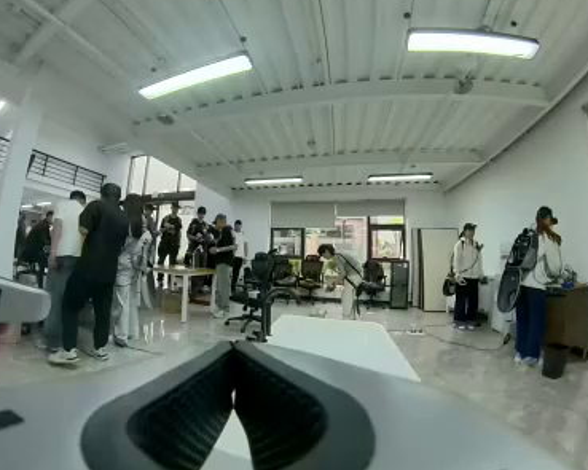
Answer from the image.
Q1. The point at <134, 137> or the point at <276, 3>: which one is farther away from the camera?
1) the point at <134, 137>
2) the point at <276, 3>
A1. 1

Q2. Need to know if the white table @ <351, 343> is further from the camera than the point at <340, 94>.
1) Yes
2) No
A2. 2

Q3. Find the depth of the point at <314, 236>.
1) 8.4 m
2) 5.6 m
A3. 2

Q4. Please tell me the depth of the point at <47, 105> as seen from the camera.
1) 0.9 m
2) 1.6 m
A4. 2

